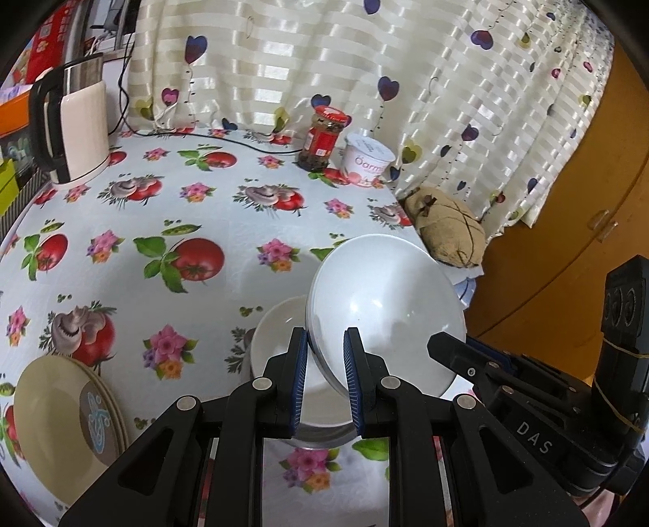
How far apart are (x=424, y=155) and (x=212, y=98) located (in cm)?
56.3

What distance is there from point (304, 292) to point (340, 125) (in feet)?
1.068

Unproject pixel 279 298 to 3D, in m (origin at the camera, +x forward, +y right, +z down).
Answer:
(0.283, -0.050, 0.030)

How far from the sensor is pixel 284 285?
0.297m

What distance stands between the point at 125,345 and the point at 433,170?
2.612ft

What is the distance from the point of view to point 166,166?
1.180 ft

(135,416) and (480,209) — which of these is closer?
(135,416)

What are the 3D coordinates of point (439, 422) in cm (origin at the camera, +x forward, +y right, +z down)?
(6.3, 3.7, 4.8)

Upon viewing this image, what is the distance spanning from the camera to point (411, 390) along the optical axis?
0.072m

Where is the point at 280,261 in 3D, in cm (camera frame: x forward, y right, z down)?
(31.7, -5.4, -1.4)

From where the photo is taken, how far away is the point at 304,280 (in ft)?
1.020

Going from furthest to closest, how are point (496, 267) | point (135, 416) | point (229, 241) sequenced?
1. point (496, 267)
2. point (229, 241)
3. point (135, 416)

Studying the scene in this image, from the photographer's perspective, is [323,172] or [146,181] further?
[323,172]

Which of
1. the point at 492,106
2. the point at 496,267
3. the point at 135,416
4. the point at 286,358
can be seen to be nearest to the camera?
the point at 286,358

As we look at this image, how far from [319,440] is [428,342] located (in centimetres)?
12.4

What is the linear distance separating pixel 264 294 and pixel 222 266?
0.203 feet

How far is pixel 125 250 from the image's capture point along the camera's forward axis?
24.2cm

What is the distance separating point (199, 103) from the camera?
40.2 centimetres

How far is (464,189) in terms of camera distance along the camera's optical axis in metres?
0.796

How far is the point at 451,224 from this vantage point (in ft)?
2.050

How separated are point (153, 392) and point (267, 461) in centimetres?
12.2

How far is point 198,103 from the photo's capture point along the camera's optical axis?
403 mm

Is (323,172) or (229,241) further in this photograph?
(323,172)
